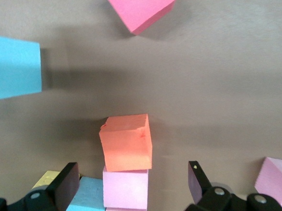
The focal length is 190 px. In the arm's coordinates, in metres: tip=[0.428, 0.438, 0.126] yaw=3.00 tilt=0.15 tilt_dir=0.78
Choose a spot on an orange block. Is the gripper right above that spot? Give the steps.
Orange block: pixel (125, 142)
Spot straight below the gripper: (142, 130)
Gap right in the picture ~ -0.022 m
Gap up in the picture ~ -0.016 m
Picture right, in the arm's axes = (cos(yaw), sin(yaw)) = (cos(3.00), sin(3.00)) = (-0.990, 0.141)
Picture up, in the arm's axes = (-sin(yaw), cos(yaw)) = (-0.141, -0.990)
Move = gap right * picture right + gap up * picture up = -0.022 * (-0.990, 0.141) + (-0.016) * (-0.141, -0.990) = (0.024, 0.013) m
Goal = tip + move = (0.428, 0.438) + (0.024, 0.013) = (0.452, 0.451) m
Length of the move = sqrt(0.024**2 + 0.013**2) = 0.027 m
Lined up (within 0.02 m)? 0.027 >= 0.02, so no
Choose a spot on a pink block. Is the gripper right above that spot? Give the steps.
Pink block: pixel (125, 189)
Spot straight below the gripper: (142, 130)
Gap right in the picture ~ -0.025 m
Gap up in the picture ~ -0.088 m
Picture right, in the arm's axes = (cos(yaw), sin(yaw)) = (cos(3.00), sin(3.00)) = (-0.990, 0.141)
Picture up, in the arm's axes = (-sin(yaw), cos(yaw)) = (-0.141, -0.990)
Move = gap right * picture right + gap up * picture up = -0.025 * (-0.990, 0.141) + (-0.088) * (-0.141, -0.990) = (0.037, 0.084) m
Goal = tip + move = (0.428, 0.438) + (0.037, 0.084) = (0.465, 0.522) m
Length of the move = sqrt(0.037**2 + 0.084**2) = 0.092 m
Lined up (within 0.02 m)? 0.092 >= 0.02, so no
